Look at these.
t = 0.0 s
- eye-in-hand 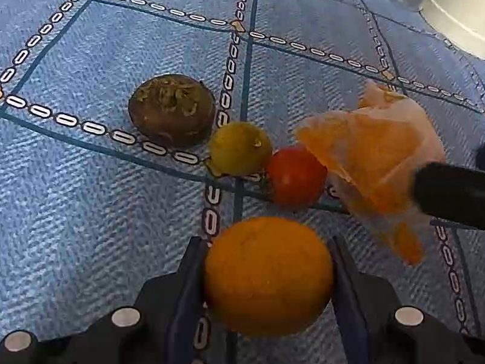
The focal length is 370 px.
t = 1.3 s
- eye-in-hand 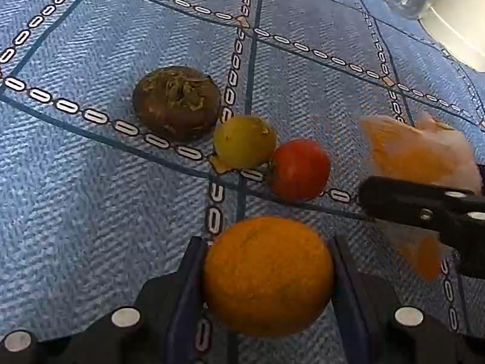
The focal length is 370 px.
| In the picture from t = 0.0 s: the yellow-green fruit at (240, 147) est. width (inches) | 1.2 |
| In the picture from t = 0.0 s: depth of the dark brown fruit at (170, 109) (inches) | 6.5 |
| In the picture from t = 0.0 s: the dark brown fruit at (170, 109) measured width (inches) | 1.6 |
